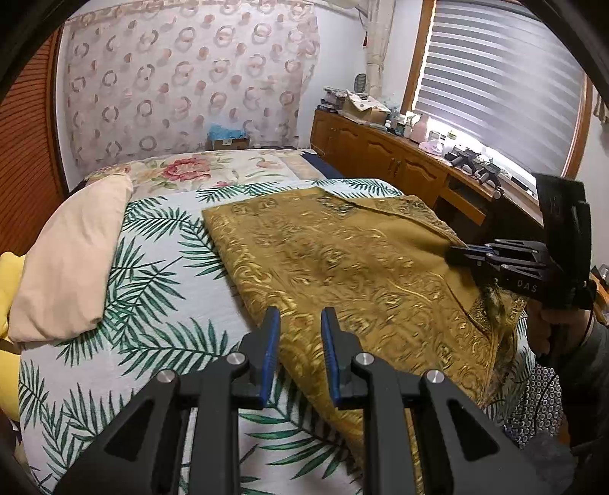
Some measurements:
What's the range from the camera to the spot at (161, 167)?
1.052 metres

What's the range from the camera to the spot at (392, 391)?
0.060 metres

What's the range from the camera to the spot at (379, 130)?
1.552 metres

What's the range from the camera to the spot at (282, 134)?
2.053 metres

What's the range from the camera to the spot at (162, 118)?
1.447 metres

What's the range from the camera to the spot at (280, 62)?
1.554 metres

